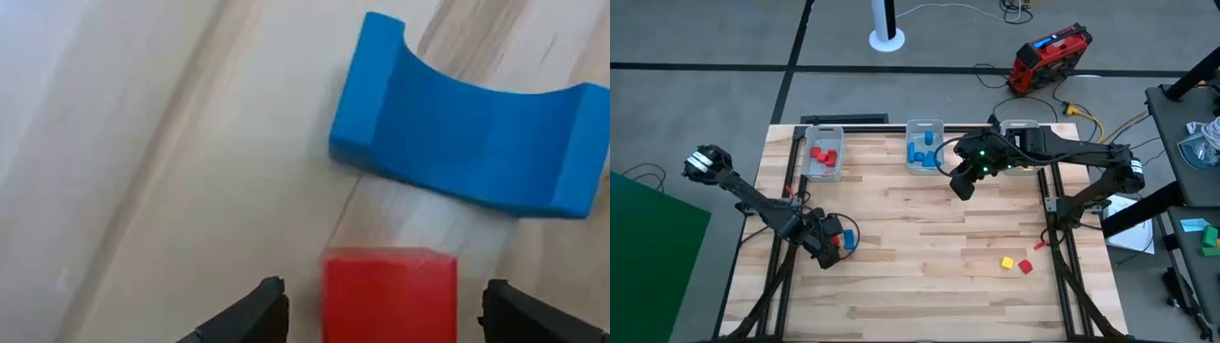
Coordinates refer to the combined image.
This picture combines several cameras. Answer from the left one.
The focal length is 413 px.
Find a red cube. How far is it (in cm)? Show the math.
Position in the image: (389, 320)
Edge pixels: (323, 321), (457, 321)
Span in pixels = 457 − 323 = 134 px
Actual span ≈ 2.8 cm
Depth = focal length × actual span / span in pixels = 413 × 2.8 / 134 = 8.6 cm
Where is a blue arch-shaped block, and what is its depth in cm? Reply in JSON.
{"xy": [473, 119], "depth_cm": 10.1}
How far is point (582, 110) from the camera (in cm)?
9.0
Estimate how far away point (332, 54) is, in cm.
11.5
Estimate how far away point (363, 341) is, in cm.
8.5
